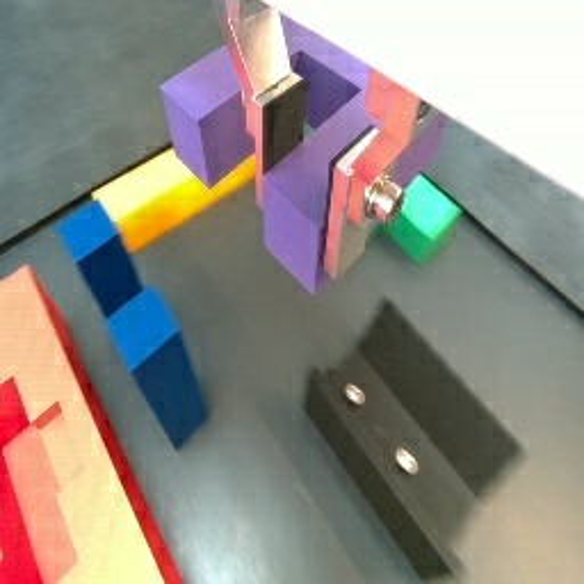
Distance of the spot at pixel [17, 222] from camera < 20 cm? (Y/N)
N
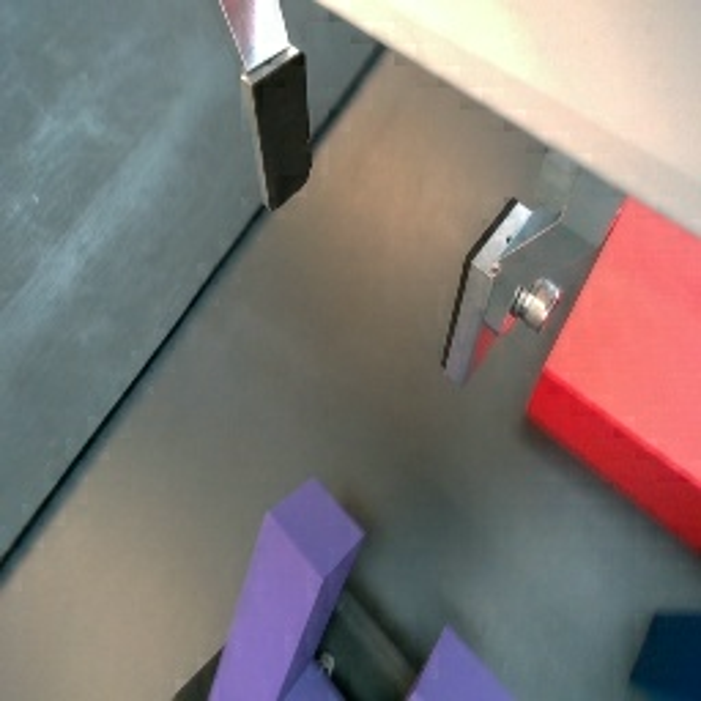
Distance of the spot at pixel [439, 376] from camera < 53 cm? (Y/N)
Y
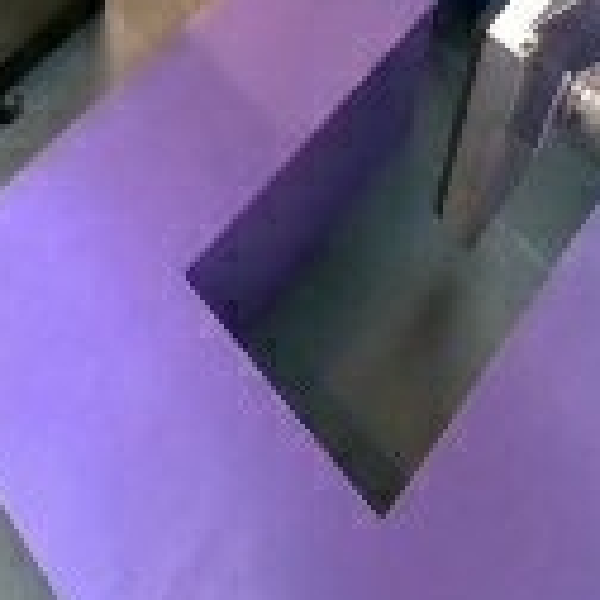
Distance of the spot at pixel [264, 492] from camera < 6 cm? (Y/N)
N
